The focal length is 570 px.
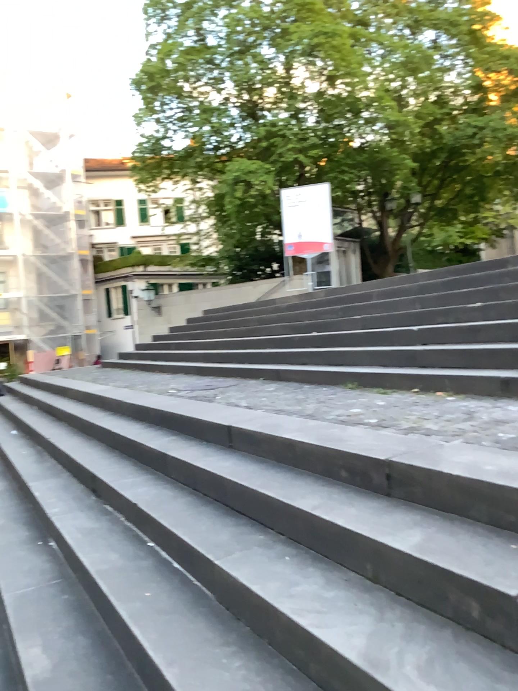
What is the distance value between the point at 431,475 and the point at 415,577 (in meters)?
0.44

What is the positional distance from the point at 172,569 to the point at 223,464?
0.74m

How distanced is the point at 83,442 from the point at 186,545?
272cm

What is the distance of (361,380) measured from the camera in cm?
453

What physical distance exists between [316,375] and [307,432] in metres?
2.13

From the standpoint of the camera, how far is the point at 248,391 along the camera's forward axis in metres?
4.68

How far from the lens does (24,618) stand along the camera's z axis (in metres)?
2.42

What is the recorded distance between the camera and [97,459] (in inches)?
165

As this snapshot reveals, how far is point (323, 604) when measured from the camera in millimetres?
1687

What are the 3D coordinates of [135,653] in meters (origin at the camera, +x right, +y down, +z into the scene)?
(-0.43, 1.10, 2.00)

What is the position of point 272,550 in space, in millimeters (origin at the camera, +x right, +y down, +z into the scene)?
(55, 793, 2123)

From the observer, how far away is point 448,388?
3.85m

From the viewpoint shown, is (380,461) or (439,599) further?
(380,461)

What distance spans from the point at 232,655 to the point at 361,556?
0.50m

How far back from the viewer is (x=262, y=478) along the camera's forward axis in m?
2.68

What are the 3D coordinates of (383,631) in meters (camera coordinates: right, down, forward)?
(0.33, 0.77, 1.50)

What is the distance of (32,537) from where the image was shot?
3447 millimetres

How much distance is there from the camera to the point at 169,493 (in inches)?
119

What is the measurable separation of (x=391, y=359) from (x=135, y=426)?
2154 millimetres
